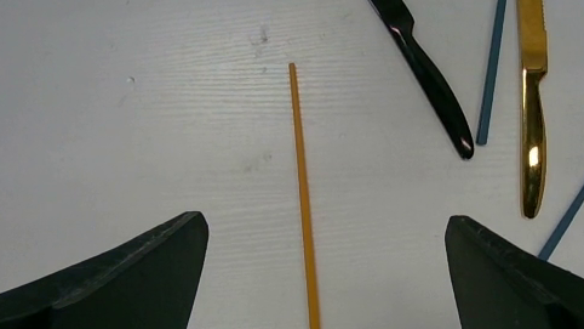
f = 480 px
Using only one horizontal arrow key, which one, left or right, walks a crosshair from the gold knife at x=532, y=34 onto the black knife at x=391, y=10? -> Left
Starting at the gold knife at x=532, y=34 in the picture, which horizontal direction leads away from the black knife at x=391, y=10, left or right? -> Right
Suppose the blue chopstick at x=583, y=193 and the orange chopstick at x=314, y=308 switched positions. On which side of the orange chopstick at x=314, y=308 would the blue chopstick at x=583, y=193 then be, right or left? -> Left
